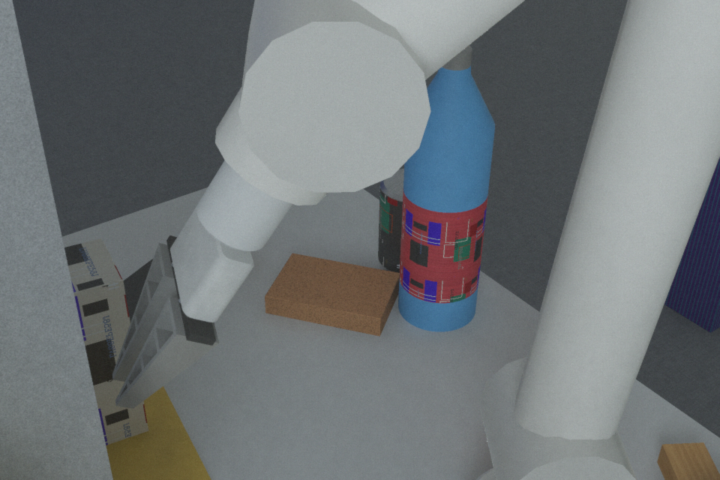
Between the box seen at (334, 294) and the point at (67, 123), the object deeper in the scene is the point at (67, 123).
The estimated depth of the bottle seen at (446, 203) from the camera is 90.0 cm.
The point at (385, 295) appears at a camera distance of 100.5 cm.
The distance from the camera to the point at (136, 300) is 101.7 cm.
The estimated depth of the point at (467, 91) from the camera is 86.0 cm.
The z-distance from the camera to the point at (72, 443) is 50.7 cm.
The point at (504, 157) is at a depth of 296.8 cm.
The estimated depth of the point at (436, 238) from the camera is 92.6 cm.
